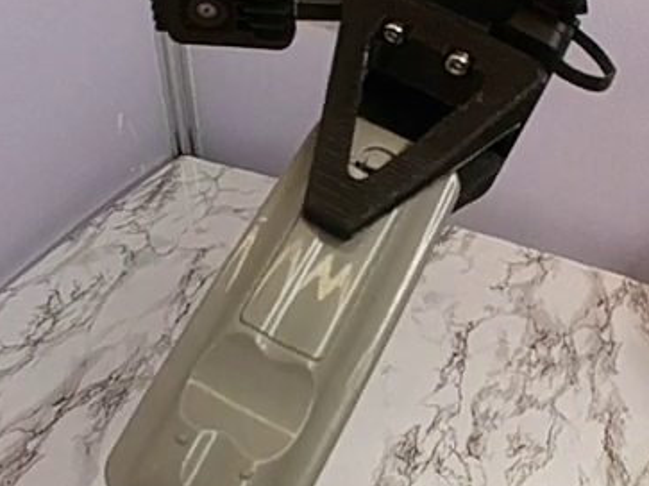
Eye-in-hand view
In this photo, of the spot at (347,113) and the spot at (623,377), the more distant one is the spot at (623,377).
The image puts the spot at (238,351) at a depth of 146 mm.
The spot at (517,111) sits 168 mm from the camera.
